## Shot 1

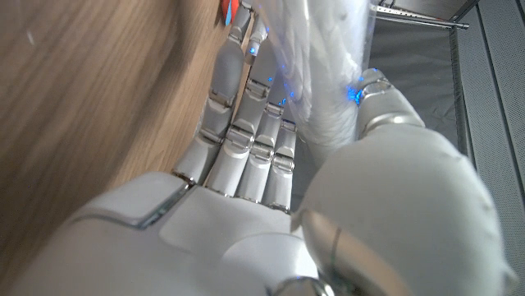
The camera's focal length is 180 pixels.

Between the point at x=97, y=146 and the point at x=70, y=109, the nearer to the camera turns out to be the point at x=70, y=109.
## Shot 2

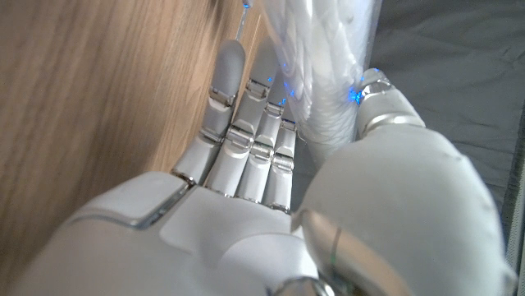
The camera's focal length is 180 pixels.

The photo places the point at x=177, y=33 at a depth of 7.5 inches.
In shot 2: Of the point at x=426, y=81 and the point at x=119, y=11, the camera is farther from the point at x=426, y=81.
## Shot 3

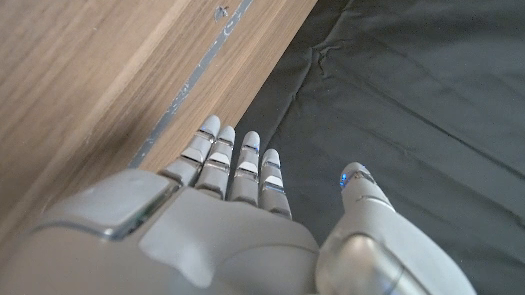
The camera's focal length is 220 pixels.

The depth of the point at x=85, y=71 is 5.7 inches.
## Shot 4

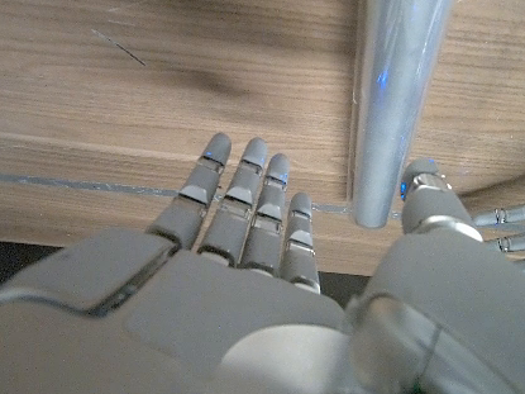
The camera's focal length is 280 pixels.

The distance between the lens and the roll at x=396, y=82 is 7.0 inches.
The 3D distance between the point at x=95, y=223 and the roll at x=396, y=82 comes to 19.8 inches.
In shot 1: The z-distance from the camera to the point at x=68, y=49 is 4.9 inches.
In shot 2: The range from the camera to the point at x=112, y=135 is 5.7 inches.
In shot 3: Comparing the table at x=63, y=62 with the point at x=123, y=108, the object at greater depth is the point at x=123, y=108.
